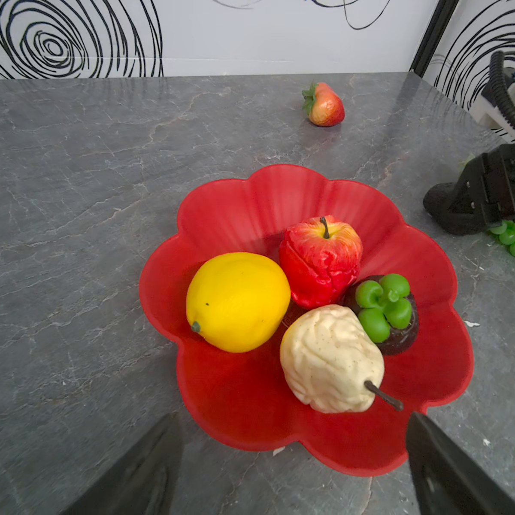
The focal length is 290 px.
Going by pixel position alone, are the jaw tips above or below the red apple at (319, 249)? below
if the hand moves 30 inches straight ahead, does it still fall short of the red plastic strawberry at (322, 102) nope
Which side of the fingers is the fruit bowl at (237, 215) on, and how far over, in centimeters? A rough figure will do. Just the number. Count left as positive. 5
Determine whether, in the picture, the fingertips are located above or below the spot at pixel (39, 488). above
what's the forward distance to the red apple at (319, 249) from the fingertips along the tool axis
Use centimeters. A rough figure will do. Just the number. 14
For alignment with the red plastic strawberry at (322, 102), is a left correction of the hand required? nope
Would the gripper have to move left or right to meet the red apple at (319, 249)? right
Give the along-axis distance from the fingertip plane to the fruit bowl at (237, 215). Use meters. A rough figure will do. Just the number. 0.21
